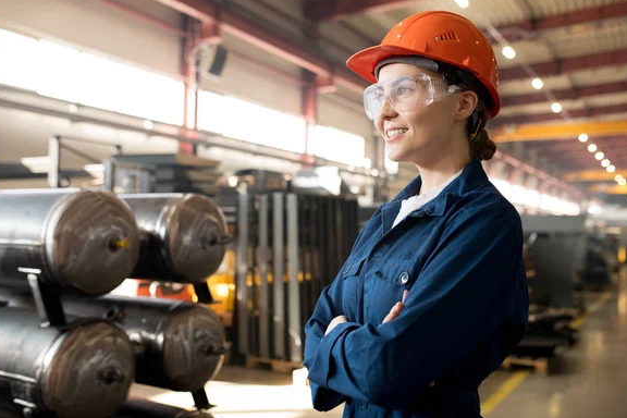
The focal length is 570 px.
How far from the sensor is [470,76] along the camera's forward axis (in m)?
1.55

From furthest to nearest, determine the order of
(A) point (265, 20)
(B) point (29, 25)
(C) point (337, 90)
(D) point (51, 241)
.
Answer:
(C) point (337, 90) → (A) point (265, 20) → (B) point (29, 25) → (D) point (51, 241)

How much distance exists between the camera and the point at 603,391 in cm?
574

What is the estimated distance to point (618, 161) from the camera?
97.8 ft

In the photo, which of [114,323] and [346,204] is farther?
[346,204]

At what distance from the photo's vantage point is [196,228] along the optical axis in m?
3.76

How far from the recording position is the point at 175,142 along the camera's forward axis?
9.15 meters

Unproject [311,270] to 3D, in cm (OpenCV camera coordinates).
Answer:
(-2, 71, 660)

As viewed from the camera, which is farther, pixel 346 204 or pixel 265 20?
pixel 265 20

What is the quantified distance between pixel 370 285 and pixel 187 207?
8.05ft

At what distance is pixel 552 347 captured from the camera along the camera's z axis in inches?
270

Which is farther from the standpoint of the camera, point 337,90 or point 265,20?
point 337,90

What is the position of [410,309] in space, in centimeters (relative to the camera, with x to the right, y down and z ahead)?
(22, 23, 129)

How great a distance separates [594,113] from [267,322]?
1646 cm

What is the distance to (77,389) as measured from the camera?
9.76 ft

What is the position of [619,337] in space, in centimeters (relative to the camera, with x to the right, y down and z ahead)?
(466, 196, 869)

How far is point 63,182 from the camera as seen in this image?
19.8 ft

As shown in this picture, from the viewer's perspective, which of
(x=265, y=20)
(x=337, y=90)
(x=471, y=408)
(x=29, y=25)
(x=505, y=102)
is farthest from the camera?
(x=505, y=102)

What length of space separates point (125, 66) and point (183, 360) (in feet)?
20.1

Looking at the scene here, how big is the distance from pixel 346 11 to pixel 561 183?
2563 cm

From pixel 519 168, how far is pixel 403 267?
2417 cm

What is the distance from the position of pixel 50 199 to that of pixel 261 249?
3.60 m

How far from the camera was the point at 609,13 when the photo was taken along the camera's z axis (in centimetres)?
1041
